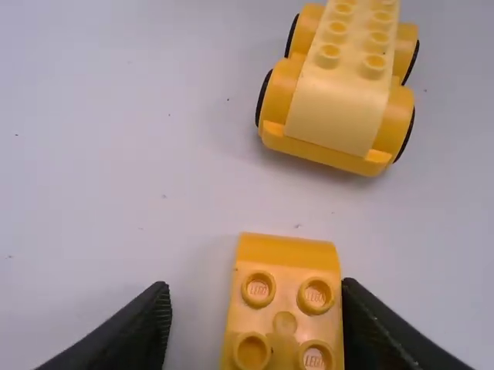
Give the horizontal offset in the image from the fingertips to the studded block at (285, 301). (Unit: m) About 0.009 metres right.
